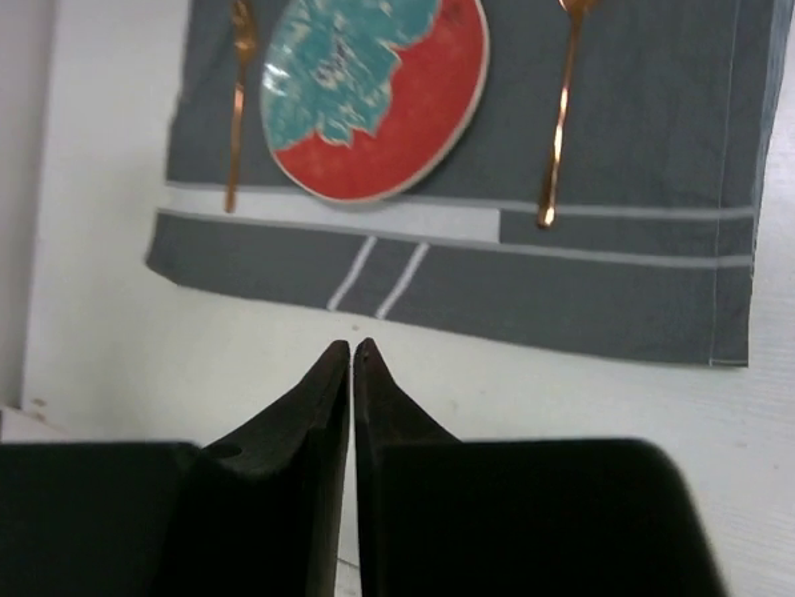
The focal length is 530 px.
Input: how far is the dark grey cloth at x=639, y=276 off the gripper centerline, left or right? Reply in plain English.
Output: 19 cm to the right, approximately.
Input: how far is the plate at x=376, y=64 off the gripper centerline, left or right? Reply in plain English.
Output: 1 cm to the right, approximately.
Input: From the camera, how far is the plate? Reply in plain English.
Output: It's about 45 cm away.
Input: how far forward must the claw go to be level with the dark grey cloth
Reply in plain English.
Output: About 15 cm along the axis.
